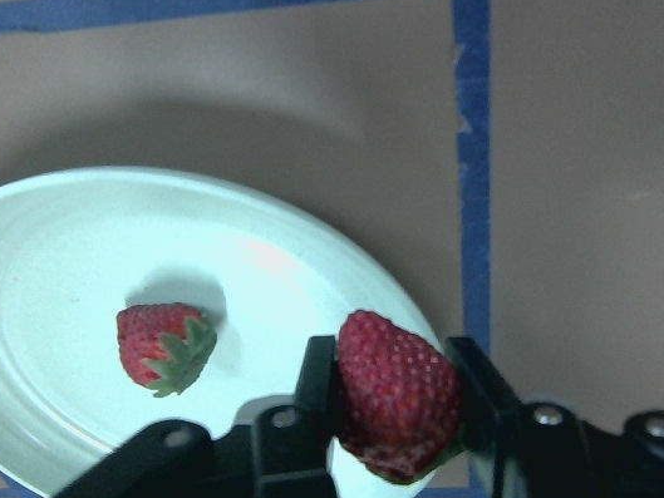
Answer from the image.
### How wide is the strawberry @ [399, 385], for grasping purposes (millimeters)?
27 millimeters.

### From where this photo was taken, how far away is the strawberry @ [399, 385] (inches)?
4.9 inches.

